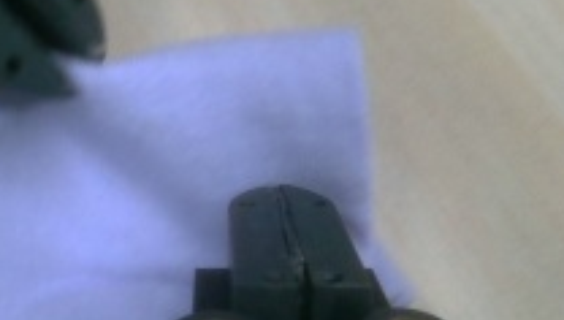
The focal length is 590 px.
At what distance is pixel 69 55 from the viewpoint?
0.097 meters

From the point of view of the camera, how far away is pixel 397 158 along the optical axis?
142 mm

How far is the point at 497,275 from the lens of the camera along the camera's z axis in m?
0.133

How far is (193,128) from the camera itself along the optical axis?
0.323 feet

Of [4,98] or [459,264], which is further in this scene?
[459,264]

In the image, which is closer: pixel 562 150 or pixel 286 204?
pixel 286 204

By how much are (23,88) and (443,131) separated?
96mm

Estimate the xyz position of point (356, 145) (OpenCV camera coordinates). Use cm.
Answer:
(1.2, -0.2, 9.8)

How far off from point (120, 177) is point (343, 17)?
81 mm

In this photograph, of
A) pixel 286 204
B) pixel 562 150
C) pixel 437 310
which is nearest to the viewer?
pixel 286 204

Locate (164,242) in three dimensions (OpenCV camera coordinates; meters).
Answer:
(-0.021, 0.014, 0.101)

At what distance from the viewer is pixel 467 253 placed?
0.134 m

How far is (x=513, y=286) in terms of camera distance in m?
0.133

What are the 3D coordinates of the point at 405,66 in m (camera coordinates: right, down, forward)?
(0.030, -0.023, 0.152)

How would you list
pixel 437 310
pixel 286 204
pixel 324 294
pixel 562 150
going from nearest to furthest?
pixel 324 294 < pixel 286 204 < pixel 437 310 < pixel 562 150

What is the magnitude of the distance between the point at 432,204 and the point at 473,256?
1.4 cm

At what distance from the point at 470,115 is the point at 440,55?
1.8 cm

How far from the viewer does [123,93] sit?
98 mm

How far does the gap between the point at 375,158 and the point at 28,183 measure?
3.06 inches

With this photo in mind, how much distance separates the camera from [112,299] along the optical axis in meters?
0.098

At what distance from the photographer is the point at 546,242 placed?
5.44 inches

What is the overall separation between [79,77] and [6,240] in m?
0.032
